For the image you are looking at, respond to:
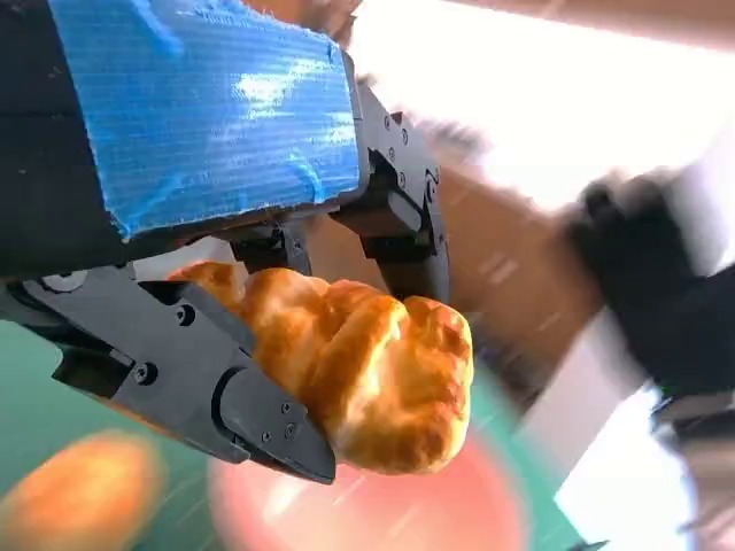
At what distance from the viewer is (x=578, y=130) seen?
1725 millimetres

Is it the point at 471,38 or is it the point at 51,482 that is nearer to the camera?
the point at 51,482

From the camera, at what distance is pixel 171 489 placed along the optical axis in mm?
329

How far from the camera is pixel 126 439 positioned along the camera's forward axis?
35.0 cm

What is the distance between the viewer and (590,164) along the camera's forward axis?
167.5 cm

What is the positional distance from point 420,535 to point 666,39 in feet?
5.627

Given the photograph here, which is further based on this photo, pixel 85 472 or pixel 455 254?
pixel 455 254

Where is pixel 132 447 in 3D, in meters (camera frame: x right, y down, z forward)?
(-0.179, 0.130, 0.343)

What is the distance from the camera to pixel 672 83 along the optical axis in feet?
4.816

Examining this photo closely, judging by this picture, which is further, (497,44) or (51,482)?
(497,44)

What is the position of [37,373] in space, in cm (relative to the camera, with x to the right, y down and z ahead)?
(-27.6, 8.0, 37.4)

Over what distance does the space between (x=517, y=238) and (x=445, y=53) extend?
1.045m

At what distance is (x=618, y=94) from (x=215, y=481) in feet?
5.975

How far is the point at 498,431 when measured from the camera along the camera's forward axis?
56.0 centimetres

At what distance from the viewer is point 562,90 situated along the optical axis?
1.767 m

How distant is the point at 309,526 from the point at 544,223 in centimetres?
155.9

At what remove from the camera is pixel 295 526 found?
326 millimetres
